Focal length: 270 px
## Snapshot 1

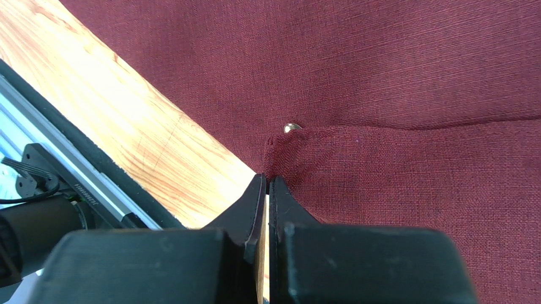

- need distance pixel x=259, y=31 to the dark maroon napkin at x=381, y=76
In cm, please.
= 8.6
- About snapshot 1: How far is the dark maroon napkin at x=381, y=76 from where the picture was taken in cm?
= 16.1
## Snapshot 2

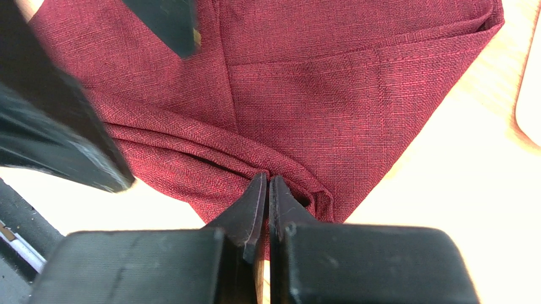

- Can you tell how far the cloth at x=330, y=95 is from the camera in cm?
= 15.7
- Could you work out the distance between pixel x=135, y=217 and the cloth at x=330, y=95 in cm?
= 14.5
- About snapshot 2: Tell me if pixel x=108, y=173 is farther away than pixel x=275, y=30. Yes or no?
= No
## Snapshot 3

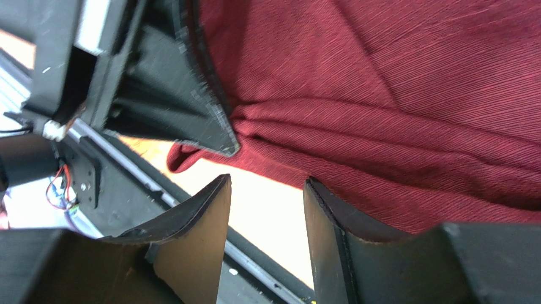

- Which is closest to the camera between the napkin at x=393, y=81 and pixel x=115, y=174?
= napkin at x=393, y=81
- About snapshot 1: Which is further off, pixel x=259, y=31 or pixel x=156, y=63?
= pixel x=156, y=63
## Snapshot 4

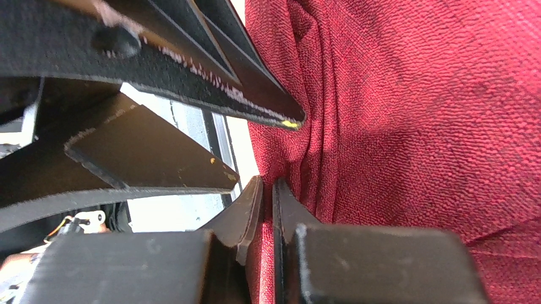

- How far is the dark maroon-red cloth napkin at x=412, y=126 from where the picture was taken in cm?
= 10.2
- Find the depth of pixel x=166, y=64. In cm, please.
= 7.3
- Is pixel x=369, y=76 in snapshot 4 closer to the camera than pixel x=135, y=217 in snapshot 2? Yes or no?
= Yes
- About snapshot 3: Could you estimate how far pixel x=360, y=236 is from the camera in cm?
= 6.7
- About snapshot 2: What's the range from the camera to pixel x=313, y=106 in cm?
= 15.9
